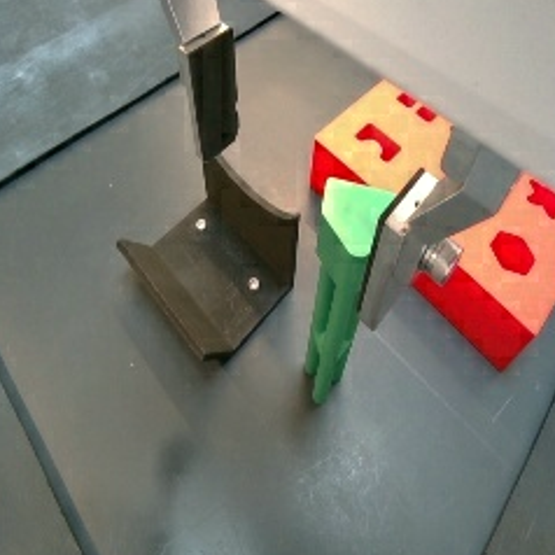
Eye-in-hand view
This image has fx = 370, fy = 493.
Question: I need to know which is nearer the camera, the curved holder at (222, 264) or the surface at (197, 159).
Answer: The curved holder at (222, 264)

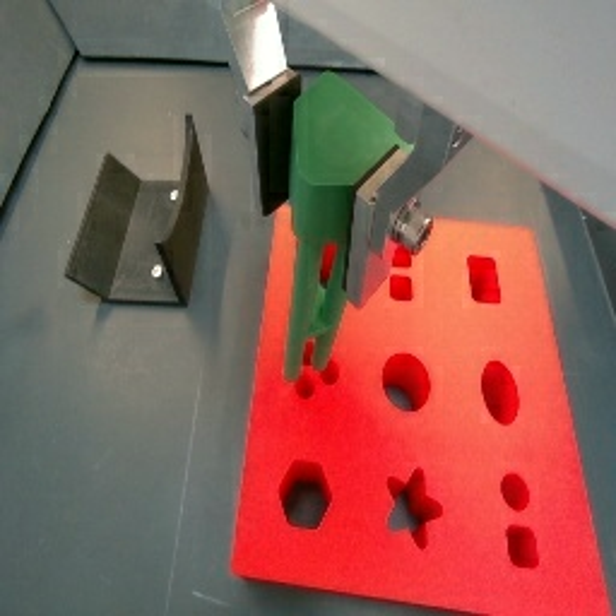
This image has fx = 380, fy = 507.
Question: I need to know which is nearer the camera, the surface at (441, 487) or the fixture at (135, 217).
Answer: The surface at (441, 487)

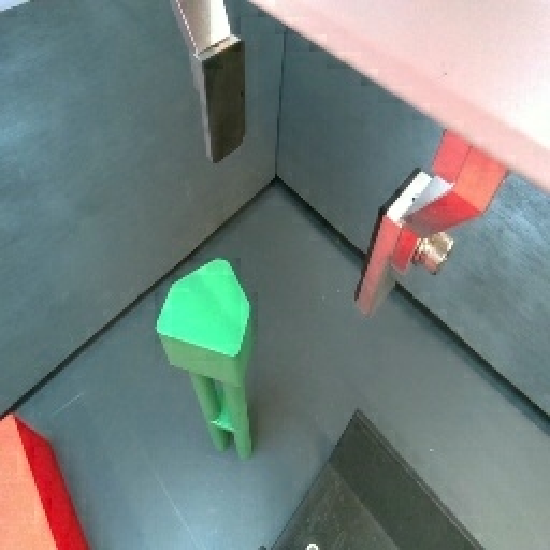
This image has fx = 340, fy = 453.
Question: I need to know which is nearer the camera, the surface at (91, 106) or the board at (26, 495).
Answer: The board at (26, 495)

